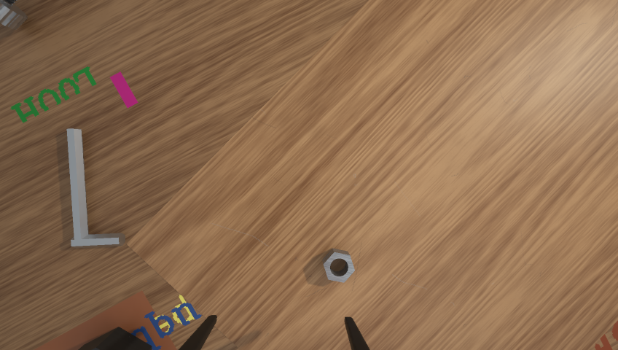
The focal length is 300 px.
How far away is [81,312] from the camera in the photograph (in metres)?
0.174

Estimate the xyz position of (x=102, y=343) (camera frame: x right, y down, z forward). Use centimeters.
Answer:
(-10.9, 8.9, 15.9)

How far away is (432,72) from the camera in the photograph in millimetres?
178

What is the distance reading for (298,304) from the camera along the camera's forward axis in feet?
0.589

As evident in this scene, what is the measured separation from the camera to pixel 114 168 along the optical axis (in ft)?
0.565

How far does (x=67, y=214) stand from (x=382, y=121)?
0.619ft

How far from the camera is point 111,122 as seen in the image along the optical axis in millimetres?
171

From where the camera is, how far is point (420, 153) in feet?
0.590

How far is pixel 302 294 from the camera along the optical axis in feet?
0.588

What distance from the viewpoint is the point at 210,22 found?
172 millimetres

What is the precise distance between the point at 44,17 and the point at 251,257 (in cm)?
17.7

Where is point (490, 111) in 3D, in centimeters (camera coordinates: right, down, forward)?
(10.9, -3.8, 18.1)

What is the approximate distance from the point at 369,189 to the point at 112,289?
6.31 inches

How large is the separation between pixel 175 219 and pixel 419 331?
0.160 meters
